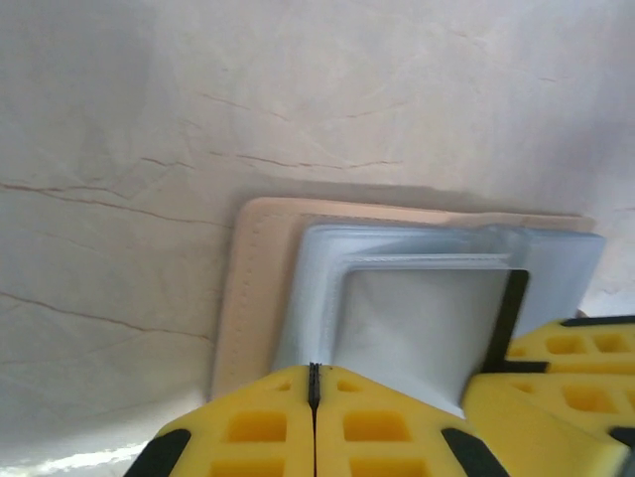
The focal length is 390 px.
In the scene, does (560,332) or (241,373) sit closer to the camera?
(241,373)

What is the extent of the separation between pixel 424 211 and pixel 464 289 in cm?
2.4

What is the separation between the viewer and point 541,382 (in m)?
0.104

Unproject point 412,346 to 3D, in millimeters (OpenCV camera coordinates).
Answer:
(28, 30, 110)

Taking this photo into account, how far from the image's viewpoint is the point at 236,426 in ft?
0.226

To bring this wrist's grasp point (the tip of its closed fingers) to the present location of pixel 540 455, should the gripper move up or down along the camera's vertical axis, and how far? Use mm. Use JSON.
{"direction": "down", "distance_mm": 18}

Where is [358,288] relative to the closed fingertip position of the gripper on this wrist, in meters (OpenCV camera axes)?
(0.011, -0.023, 0.007)

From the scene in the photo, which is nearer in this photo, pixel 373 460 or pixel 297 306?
pixel 373 460

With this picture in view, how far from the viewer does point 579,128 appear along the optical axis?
138 millimetres

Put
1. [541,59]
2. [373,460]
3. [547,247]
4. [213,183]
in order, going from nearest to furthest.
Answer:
[373,460] → [213,183] → [541,59] → [547,247]

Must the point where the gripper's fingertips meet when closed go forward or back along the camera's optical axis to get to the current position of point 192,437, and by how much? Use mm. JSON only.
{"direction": "back", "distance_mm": 33}

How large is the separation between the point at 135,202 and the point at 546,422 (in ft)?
0.344

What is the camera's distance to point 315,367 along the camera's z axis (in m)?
0.086

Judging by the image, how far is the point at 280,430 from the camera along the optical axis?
2.76 inches

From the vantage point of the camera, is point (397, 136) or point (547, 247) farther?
point (547, 247)

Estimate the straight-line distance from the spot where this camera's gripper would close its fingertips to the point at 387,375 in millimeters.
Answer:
27

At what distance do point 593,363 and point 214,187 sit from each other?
11.2 centimetres

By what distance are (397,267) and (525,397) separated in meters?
0.047

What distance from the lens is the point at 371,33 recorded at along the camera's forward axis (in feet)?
0.271

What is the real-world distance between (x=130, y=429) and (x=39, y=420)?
1.9cm

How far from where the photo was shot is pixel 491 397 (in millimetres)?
108

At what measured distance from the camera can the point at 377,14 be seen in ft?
0.268

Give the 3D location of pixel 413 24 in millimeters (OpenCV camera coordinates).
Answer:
(23, -49, 87)

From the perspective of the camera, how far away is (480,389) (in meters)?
0.112

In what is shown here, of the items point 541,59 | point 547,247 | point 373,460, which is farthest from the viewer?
point 547,247

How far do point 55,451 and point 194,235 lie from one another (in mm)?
54

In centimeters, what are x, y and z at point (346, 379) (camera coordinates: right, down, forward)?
(0.7, 2.9, 8.1)
